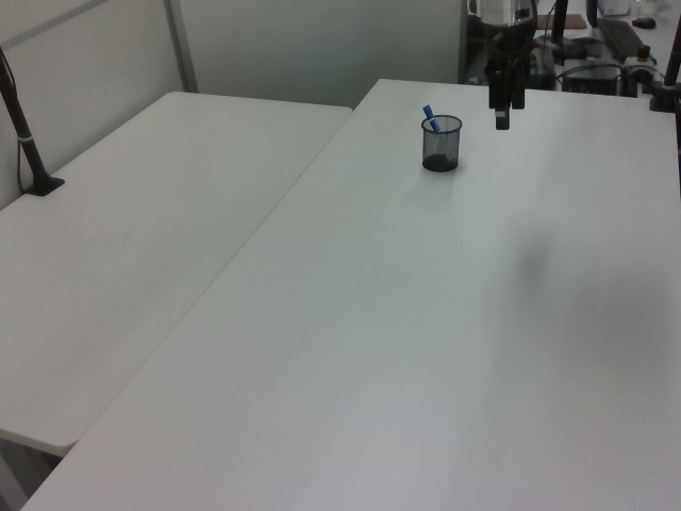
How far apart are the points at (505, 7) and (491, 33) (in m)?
0.050
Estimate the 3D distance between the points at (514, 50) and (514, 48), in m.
0.003
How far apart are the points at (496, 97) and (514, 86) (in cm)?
3.2
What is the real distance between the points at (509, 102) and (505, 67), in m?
0.056
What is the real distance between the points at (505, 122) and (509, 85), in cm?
5.9
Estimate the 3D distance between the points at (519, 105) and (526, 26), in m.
0.163
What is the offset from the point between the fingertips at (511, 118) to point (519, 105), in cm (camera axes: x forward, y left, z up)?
2.6, -2.2, 2.8
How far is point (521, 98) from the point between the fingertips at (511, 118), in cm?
4.8
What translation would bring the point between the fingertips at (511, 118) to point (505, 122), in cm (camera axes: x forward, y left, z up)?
-4.6, 2.1, -1.7
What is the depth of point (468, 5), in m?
1.080
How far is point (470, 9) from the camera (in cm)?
107.5
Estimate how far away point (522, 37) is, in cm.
100.9
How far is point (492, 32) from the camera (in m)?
1.018
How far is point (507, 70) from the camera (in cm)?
103.3
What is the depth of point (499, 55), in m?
1.029
